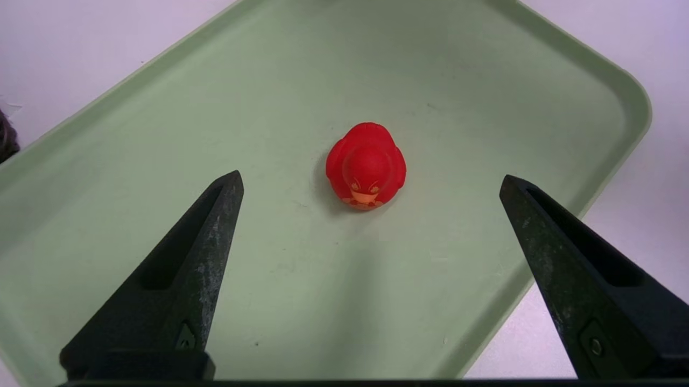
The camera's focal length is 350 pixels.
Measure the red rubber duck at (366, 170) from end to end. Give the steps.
Actual size ≈ 4.6 cm
Opposite edges: (344, 135), (387, 202)
Apparent size = √((387 - 344)² + (202 - 135)²) = 80 px
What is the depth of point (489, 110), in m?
0.235
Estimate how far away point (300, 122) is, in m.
0.230
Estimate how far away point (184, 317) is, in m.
0.075
